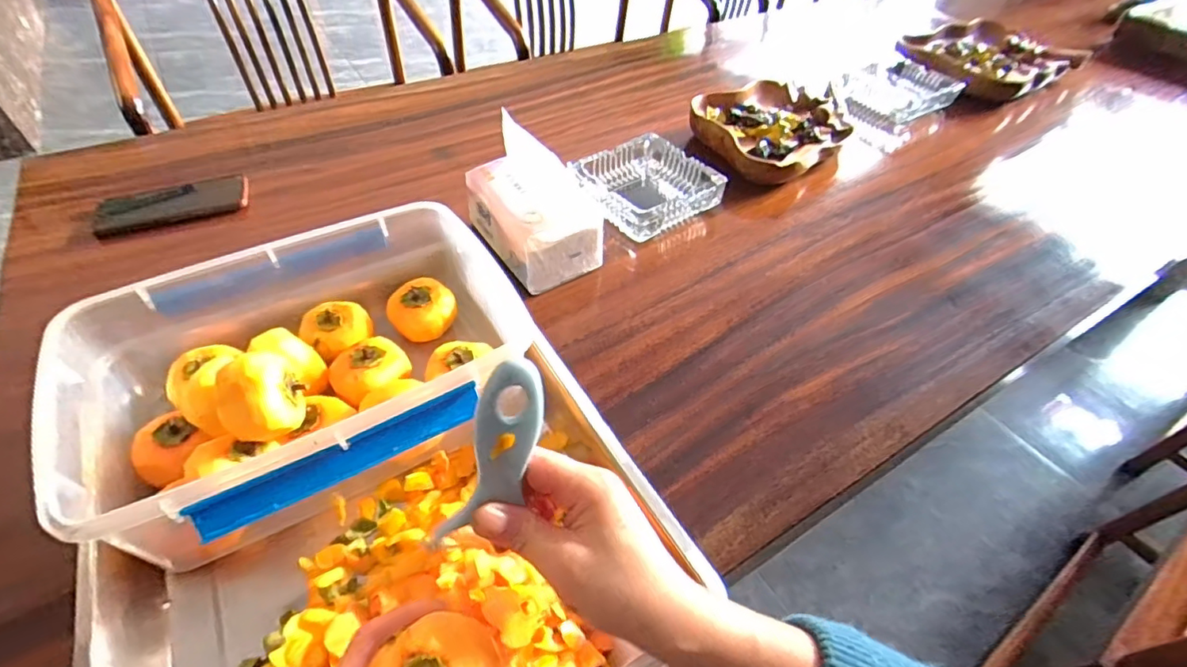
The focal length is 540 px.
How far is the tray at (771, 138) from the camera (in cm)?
82.7
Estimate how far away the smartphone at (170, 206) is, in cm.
67.2
